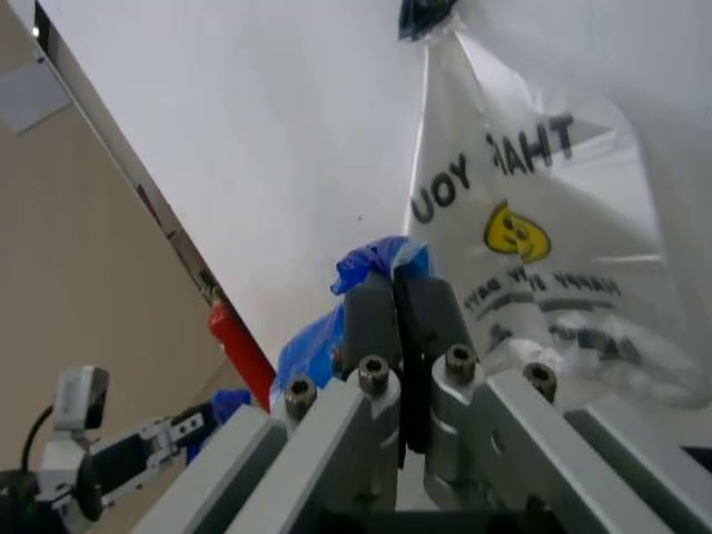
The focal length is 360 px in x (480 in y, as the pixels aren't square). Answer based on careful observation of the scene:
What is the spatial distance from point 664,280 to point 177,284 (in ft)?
7.789

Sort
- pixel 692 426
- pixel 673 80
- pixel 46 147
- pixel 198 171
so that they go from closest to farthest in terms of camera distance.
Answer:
pixel 673 80, pixel 692 426, pixel 198 171, pixel 46 147

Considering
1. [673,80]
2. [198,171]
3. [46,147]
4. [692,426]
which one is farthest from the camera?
[46,147]

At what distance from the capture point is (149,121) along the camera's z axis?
0.807 m

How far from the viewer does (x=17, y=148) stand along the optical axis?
5.886ft

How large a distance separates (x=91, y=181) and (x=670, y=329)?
2.454 m

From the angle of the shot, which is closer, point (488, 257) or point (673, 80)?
point (673, 80)

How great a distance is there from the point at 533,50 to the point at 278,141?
40.2 cm

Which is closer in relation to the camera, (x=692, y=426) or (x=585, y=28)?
(x=585, y=28)

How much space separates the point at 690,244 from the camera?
371 millimetres

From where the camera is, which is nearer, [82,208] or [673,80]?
[673,80]

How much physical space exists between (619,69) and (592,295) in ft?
0.581

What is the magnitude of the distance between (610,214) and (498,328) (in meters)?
0.234

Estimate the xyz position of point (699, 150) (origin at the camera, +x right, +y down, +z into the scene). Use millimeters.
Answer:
(326, -83, 335)

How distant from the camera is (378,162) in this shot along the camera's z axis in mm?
533

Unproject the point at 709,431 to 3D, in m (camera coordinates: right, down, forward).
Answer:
(0.452, 0.154, 0.453)

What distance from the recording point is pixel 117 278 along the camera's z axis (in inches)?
79.52

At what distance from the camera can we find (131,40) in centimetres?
70.5

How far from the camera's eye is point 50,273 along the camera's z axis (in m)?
1.811

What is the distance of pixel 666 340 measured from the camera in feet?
1.154

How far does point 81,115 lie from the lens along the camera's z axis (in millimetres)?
2026

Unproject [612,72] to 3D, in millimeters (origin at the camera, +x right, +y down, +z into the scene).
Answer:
(249, -141, 342)

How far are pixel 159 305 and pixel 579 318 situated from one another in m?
2.241
